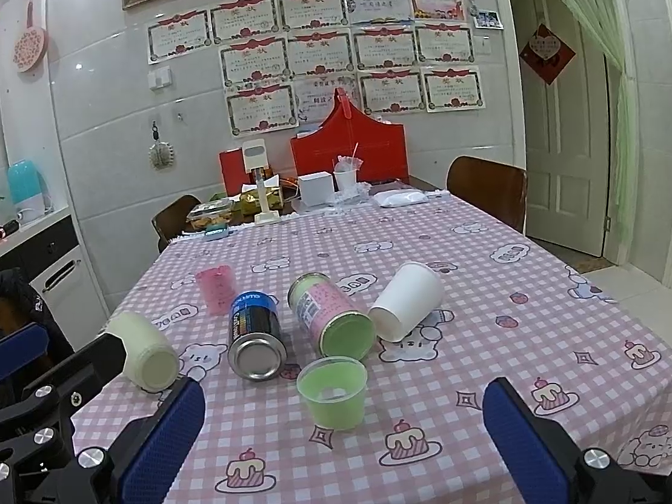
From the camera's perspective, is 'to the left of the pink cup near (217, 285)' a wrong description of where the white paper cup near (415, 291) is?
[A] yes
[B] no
A
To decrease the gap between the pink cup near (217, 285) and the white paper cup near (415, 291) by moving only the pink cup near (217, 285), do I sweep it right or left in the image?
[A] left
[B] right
B
